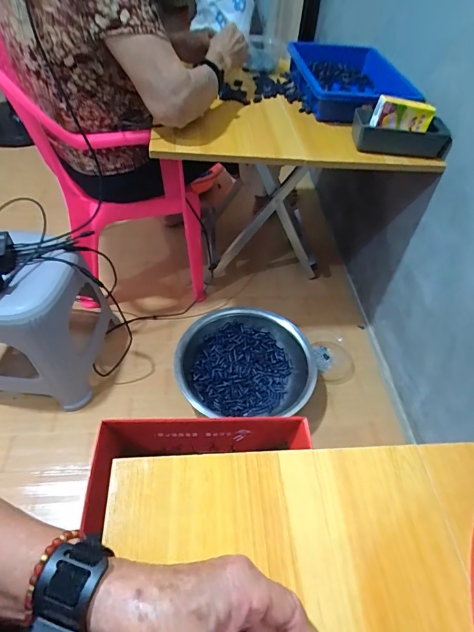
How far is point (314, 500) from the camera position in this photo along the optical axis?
1.132ft

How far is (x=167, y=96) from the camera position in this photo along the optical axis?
0.705m

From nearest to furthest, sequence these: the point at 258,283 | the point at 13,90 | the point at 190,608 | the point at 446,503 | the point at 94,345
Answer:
the point at 190,608, the point at 446,503, the point at 13,90, the point at 94,345, the point at 258,283

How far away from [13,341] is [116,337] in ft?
1.070

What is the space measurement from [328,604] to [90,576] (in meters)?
0.185

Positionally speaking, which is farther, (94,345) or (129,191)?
(94,345)

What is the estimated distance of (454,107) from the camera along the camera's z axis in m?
0.762

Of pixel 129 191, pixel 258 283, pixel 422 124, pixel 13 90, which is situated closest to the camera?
pixel 13 90

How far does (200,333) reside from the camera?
3.366ft

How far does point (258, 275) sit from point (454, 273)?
23.86 inches

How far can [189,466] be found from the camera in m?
0.362

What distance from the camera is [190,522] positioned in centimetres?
33.2

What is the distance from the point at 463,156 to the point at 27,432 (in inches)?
42.82

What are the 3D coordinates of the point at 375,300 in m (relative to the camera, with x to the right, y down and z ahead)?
(0.409, -0.045, 1.140)

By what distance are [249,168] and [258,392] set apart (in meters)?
0.664

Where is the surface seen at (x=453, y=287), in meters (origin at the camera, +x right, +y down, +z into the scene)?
(0.460, -0.060, 0.820)

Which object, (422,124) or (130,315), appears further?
(130,315)

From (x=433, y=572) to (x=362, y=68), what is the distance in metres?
1.217

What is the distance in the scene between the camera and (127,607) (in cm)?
22.8

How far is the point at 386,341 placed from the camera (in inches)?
42.98

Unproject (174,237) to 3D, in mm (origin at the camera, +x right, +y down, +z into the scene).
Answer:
(-227, -284, 1395)

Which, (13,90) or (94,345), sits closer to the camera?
(13,90)

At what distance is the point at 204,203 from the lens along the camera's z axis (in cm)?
151.0
